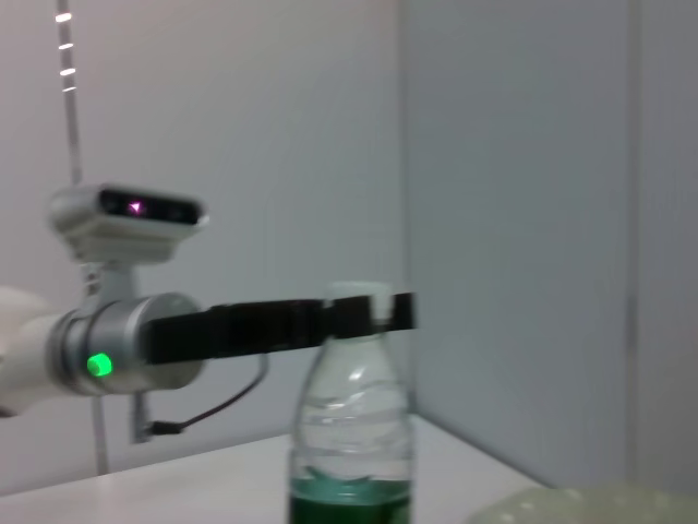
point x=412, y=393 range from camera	91.3cm.
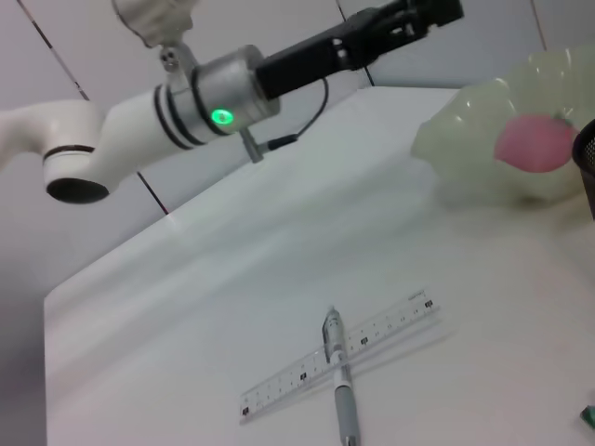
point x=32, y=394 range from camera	85.4cm.
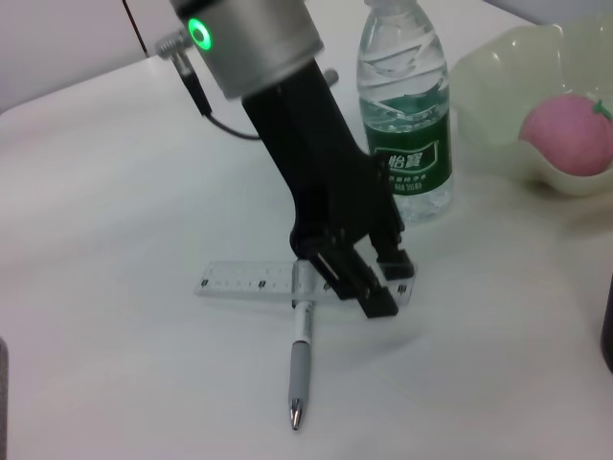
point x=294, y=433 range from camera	32.4cm.
